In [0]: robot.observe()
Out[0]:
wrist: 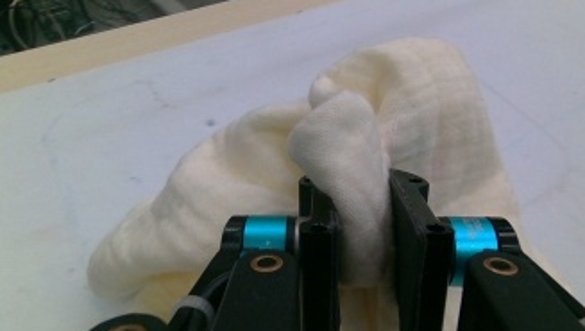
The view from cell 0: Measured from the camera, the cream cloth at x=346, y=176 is 9.5 centimetres away.
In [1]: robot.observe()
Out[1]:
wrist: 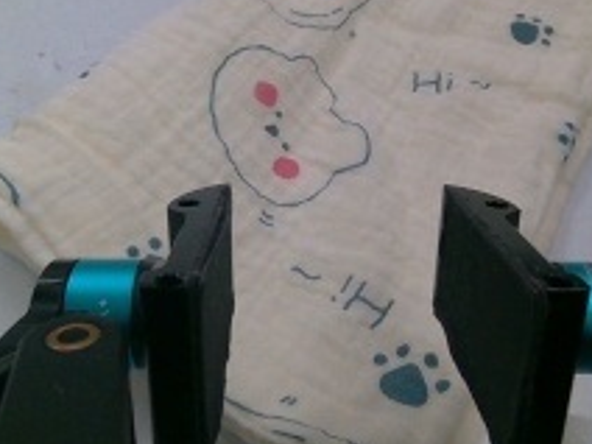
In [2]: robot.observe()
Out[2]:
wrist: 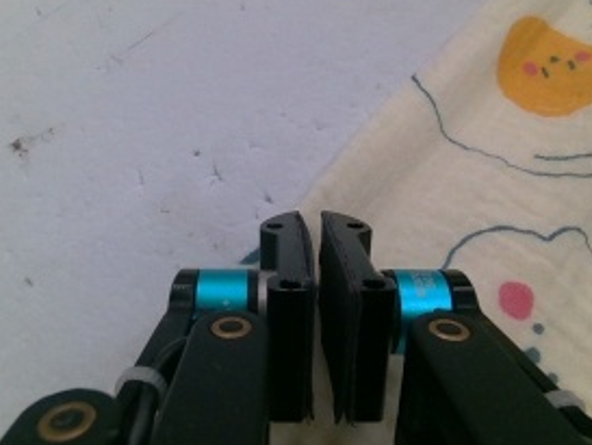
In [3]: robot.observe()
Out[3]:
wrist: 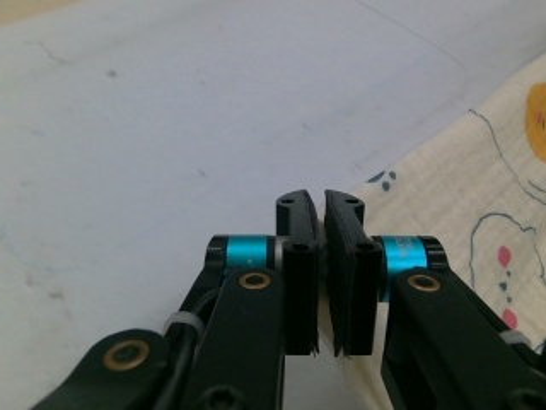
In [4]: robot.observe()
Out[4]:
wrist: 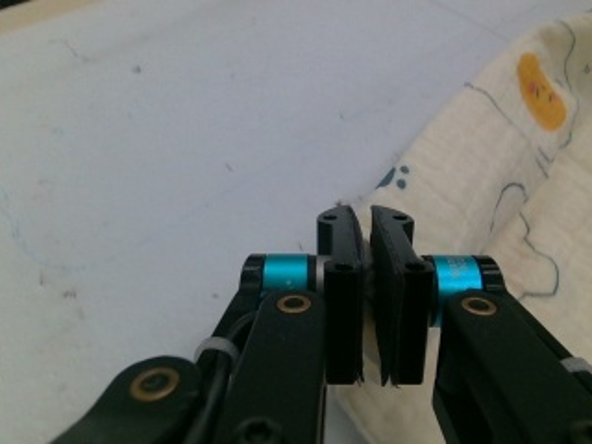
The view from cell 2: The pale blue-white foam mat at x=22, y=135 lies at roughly 13.5 centimetres from the camera.
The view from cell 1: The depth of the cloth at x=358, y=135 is 19.4 centimetres.
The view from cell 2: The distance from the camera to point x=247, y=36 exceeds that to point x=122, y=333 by 4.9 centimetres.
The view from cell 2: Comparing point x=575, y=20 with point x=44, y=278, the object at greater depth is point x=575, y=20.
